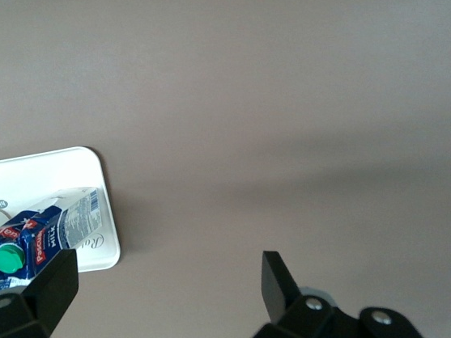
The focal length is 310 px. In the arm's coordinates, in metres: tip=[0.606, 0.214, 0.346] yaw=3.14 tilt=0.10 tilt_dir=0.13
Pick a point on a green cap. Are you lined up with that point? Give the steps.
Green cap: at (9, 257)
Spot straight below the gripper: (206, 154)
Offset right in the image ≈ -0.210 m
Offset up in the image ≈ -0.085 m
Image right, in the arm's axes = (cos(yaw), sin(yaw)) = (cos(3.14), sin(3.14)) = (-1.000, 0.002)
Image up, in the arm's axes = (-sin(yaw), cos(yaw)) = (-0.002, -1.000)
Move = offset right × image right + offset up × image up = -0.210 × (-1.000, 0.002) + (-0.085) × (-0.002, -1.000) = (0.210, 0.085) m
Target = tip + move = (0.606, 0.214) + (0.210, 0.085) = (0.816, 0.299) m
Distance to move = √(0.210² + 0.085²) = 0.227 m
Lined up (within 0.02 m)? 0.227 ≥ 0.02, so no
